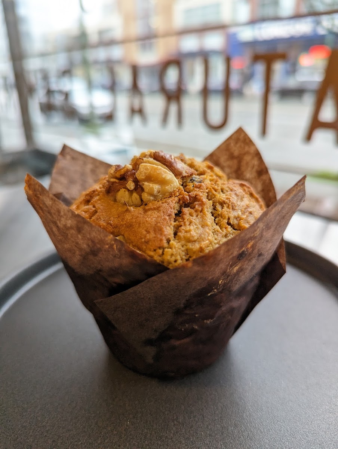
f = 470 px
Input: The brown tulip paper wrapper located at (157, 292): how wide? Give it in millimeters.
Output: 98mm
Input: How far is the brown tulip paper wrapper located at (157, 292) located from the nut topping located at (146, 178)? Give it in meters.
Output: 0.048m
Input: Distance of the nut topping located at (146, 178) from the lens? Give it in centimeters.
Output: 19.0cm
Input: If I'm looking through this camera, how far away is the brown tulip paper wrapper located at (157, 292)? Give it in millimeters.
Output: 169mm
